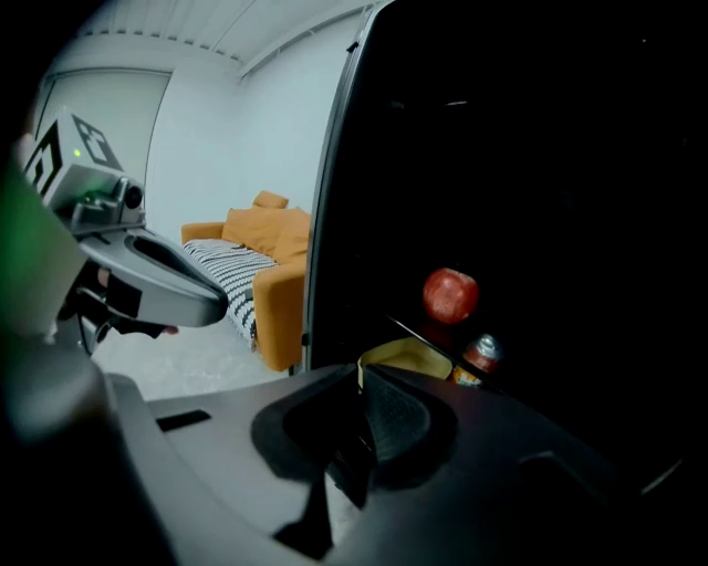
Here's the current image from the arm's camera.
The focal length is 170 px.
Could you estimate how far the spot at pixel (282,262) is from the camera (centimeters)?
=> 91.9
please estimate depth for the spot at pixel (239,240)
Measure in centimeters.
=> 122.7
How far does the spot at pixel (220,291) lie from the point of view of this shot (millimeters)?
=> 102
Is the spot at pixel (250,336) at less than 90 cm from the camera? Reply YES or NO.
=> YES
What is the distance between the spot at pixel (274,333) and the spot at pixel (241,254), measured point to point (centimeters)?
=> 83.1
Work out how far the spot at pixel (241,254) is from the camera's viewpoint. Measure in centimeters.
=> 101.9
